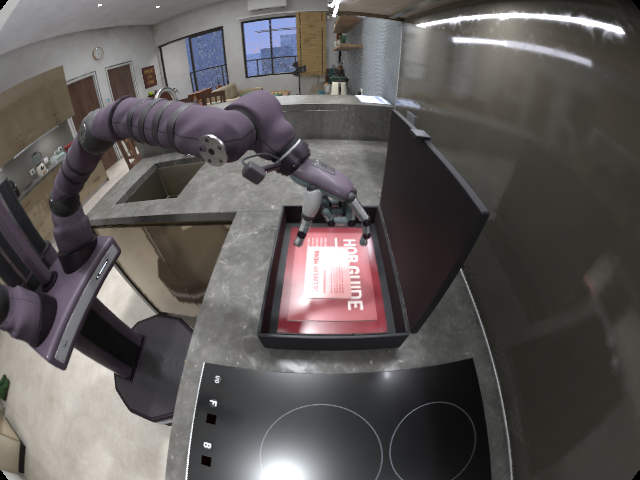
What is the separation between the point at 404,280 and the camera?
39.4cm

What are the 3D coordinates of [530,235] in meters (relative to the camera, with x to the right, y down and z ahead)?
(0.346, -0.007, 0.282)

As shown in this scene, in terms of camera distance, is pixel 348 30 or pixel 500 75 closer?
pixel 500 75

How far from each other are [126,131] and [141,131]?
5.1 centimetres

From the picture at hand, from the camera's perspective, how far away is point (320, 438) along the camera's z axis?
27.7 cm

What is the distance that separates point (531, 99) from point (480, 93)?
16.2 cm

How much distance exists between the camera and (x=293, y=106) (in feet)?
3.229

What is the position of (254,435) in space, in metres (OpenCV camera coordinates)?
(-0.104, 0.310, 0.276)

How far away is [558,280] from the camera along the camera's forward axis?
0.705 ft

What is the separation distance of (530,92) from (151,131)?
592 millimetres

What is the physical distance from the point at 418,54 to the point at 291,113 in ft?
2.066

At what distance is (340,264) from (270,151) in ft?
0.961

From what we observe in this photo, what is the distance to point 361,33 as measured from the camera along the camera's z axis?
5.019 feet

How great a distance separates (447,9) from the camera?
1.179ft

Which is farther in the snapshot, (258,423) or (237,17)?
(237,17)

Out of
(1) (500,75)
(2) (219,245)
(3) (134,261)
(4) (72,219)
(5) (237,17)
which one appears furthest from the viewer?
(5) (237,17)

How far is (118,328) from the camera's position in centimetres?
77.9

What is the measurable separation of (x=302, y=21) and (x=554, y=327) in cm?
620.9

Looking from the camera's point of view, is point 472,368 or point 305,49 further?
point 305,49

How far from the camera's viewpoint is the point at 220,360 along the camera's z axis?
373mm

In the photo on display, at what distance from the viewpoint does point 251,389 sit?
13.16 inches

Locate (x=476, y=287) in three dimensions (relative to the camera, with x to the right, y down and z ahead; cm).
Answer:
(34.8, 10.6, 44.2)

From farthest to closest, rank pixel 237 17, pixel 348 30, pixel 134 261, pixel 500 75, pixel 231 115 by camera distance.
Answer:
pixel 237 17, pixel 348 30, pixel 134 261, pixel 500 75, pixel 231 115
